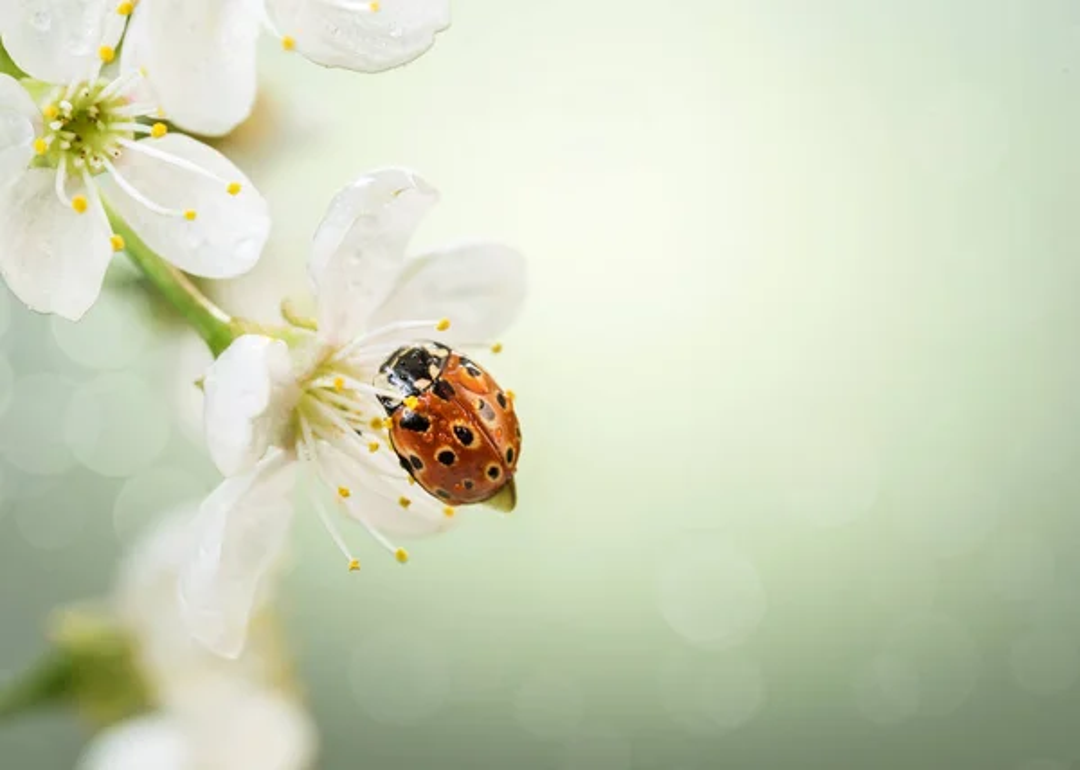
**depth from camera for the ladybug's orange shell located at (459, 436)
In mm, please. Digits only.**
85

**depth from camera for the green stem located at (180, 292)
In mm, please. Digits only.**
87

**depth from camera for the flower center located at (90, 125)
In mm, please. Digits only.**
85

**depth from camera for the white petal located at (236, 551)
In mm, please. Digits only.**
84

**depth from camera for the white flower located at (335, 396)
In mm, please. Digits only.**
89

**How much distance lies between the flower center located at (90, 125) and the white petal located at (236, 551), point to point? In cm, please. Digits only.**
2.1

